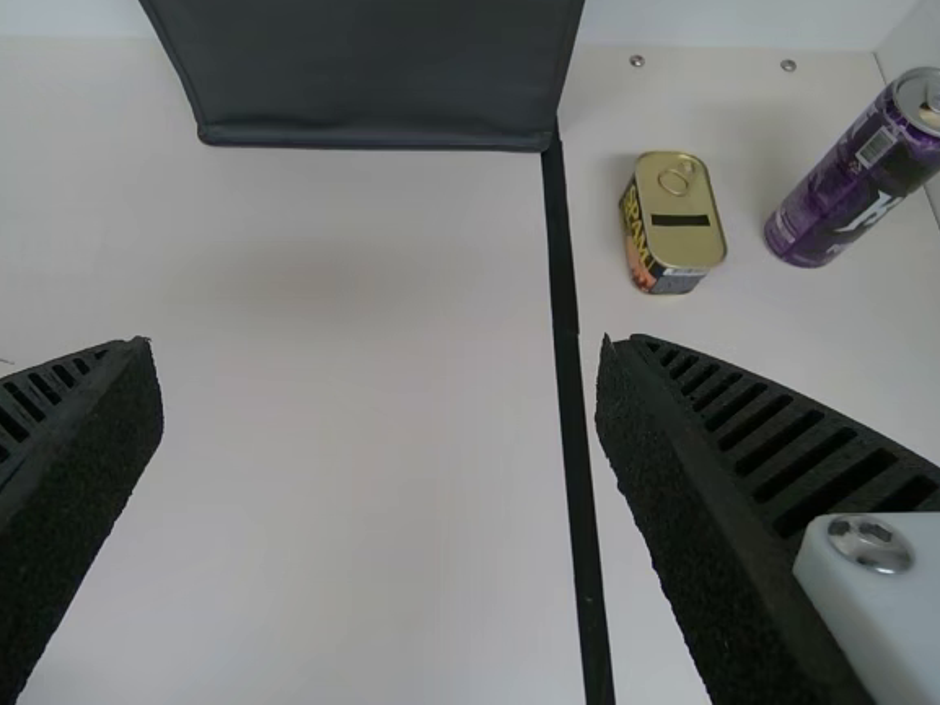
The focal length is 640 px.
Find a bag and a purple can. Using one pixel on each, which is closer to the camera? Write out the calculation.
Bag: at (375, 46), depth: about 45.5 cm
Purple can: at (862, 176), depth: about 40.2 cm
Depths: 40.2 < 45.5
Answer: purple can
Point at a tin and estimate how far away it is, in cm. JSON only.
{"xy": [672, 225], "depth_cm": 46.2}
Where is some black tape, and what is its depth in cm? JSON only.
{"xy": [567, 332], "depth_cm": 47.6}
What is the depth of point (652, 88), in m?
0.580
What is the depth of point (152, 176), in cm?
53.2
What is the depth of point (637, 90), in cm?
58.0
